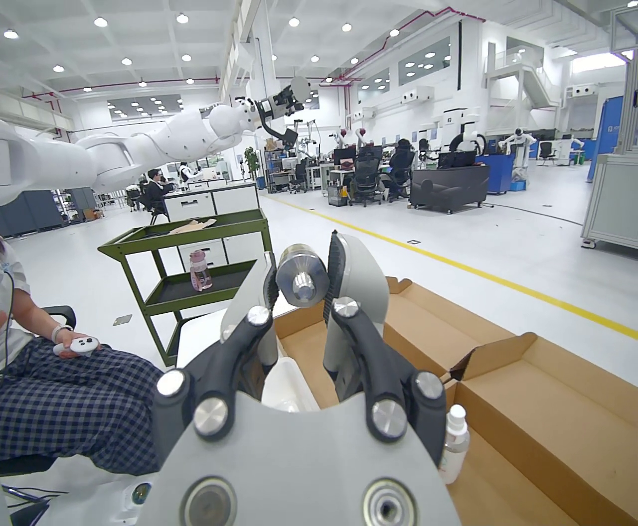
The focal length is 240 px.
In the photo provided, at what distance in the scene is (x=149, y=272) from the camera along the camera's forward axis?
262.3 cm

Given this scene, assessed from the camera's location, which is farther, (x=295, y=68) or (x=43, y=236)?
(x=295, y=68)

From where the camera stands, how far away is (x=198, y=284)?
1.27 meters

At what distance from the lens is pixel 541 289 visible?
59.27 inches

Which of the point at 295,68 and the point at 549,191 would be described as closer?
the point at 549,191

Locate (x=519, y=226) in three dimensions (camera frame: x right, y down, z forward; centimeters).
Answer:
(233.8, -29.5, 250.2)

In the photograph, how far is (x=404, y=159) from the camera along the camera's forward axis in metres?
4.05

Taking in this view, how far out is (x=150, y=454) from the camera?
1.957ft

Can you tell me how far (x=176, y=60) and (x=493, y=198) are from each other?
24.593ft

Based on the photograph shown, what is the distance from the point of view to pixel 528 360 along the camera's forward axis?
423 millimetres

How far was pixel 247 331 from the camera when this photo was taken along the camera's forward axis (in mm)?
82

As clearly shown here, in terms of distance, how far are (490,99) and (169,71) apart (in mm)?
7644

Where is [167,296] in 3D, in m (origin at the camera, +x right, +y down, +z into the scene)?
(-0.729, 0.222, 1.215)

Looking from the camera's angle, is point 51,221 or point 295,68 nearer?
point 51,221

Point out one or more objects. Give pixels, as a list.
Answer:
- short metal cylinder [301, 285]

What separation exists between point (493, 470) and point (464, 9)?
5470mm

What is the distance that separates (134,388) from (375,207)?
397.6 cm

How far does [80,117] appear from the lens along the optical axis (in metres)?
5.92
